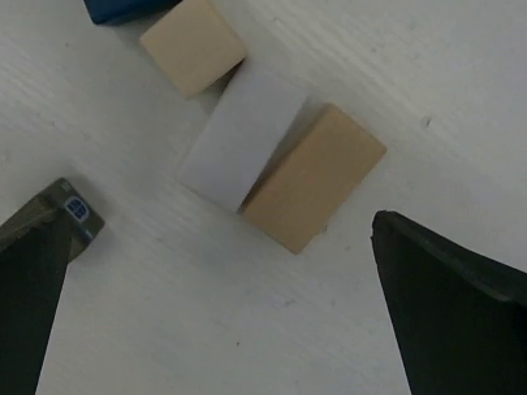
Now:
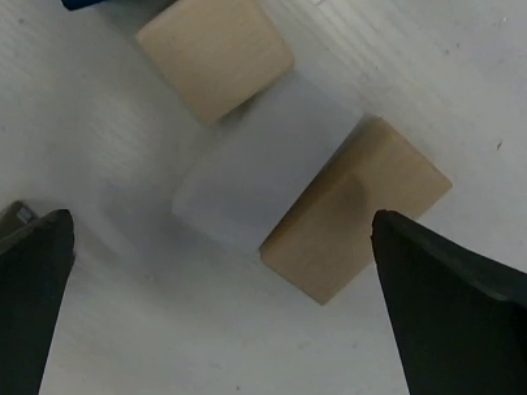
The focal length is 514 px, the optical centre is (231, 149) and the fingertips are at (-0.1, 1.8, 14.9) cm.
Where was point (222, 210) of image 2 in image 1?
[210, 176]
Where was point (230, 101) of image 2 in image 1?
[204, 79]
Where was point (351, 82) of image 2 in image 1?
[303, 76]
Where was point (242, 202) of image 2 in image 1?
[226, 170]
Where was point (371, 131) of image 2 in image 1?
[319, 109]
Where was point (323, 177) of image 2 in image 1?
[284, 146]
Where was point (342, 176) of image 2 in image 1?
[299, 144]
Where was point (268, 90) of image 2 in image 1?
[234, 76]
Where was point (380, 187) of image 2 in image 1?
[329, 152]
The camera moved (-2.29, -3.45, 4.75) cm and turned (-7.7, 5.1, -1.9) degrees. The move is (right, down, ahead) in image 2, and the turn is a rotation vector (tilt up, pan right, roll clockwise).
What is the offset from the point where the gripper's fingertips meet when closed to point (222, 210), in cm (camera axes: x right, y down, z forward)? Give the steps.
Same point in image 1: (210, 176)
Lens distortion: small
With the camera's turn undone = (210, 176) rotated by (7.7, -5.1, 1.9) degrees = (164, 105)
Shift in y = 105 - 210 = -105 px
Pixels from centre = 105 - 149 = -44 px
Depth = (focal length × move down - pixels from centre × move ahead) / shift = (514 × (-3.45) - (-44) × 4.75) / (-105) = (-1773.3 - (-209)) / (-105) = -1564.3 / (-105) = 14.9 cm
Right of the camera = (x - centre x) × depth / focal length = (222 - 231) × 14.9 / 514 = -0.3 cm
Down from the camera = (y - centre y) × depth / focal length = (210 - 149) × 14.9 / 514 = 1.8 cm
From the fingertips = (right, down, depth) - fingertips = (-0.3, 1.8, 14.9) - (-0.1, 1.8, 14.9) = (-0.2, 0.0, 0.0) cm
Between the fingers? yes
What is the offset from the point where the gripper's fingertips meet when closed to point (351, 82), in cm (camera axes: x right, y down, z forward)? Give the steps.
Same point in image 1: (303, 76)
Lens distortion: small
With the camera's turn undone = (303, 76) rotated by (7.7, -5.1, 1.9) degrees = (262, 6)
Shift in x = 262 - 351 = -89 px
Pixels from centre = 262 - 231 = 31 px
Depth = (focal length × move right - pixels from centre × move ahead) / shift = (514 × (-2.29) - 31 × 4.75) / (-89) = (-1177.06 - 147.25) / (-89) = -1324.31 / (-89) = 14.9 cm
Right of the camera = (x - centre x) × depth / focal length = (351 - 231) × 14.9 / 514 = 3.5 cm
Down from the camera = (y - centre y) × depth / focal length = (82 - 149) × 14.9 / 514 = -1.9 cm
From the fingertips = (right, down, depth) - fingertips = (3.5, -1.9, 14.9) - (-0.1, 1.8, 14.9) = (3.6, -3.7, 0.0) cm
Between the fingers? no
